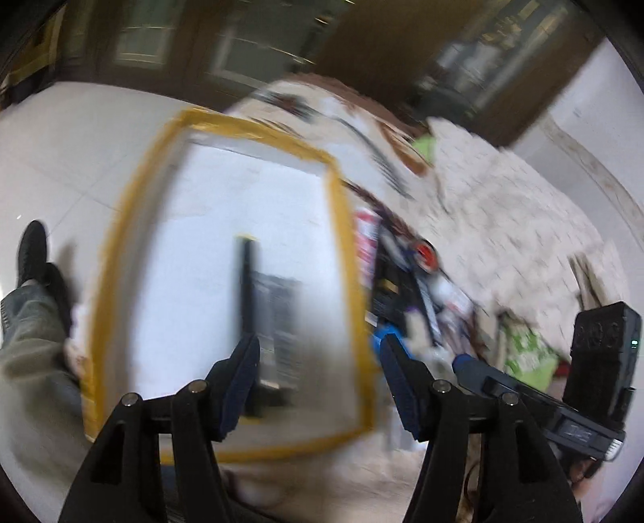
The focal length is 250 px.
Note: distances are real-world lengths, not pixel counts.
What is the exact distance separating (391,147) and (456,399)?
51.2 cm

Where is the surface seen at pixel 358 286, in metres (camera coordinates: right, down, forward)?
(0.031, 0.011, 0.197)

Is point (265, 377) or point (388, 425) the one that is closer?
point (265, 377)

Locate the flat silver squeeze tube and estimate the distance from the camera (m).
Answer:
(278, 317), 0.182 m

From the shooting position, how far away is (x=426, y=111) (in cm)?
87.0

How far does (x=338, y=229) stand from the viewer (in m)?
0.238

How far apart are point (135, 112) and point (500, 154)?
1.506 metres

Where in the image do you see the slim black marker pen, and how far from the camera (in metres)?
(246, 281), 0.181 metres

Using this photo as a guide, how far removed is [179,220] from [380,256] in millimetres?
202

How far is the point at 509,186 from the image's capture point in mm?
422

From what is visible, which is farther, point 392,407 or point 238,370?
point 392,407

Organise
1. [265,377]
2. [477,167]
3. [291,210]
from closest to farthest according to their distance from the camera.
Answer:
[265,377] → [291,210] → [477,167]

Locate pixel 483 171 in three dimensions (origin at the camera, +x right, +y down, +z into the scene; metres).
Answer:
(0.415, -0.256, 0.491)

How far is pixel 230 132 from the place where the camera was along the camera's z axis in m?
0.222

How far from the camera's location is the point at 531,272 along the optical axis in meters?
0.313

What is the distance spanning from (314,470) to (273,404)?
0.066 m

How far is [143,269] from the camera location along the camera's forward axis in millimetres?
151

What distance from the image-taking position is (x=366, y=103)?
0.556 meters

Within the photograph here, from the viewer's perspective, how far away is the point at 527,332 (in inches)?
11.45

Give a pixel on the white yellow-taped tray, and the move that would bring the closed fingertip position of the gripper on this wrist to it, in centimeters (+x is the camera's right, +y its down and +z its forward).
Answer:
(342, 225), offset (2.2, -7.9, 10.1)
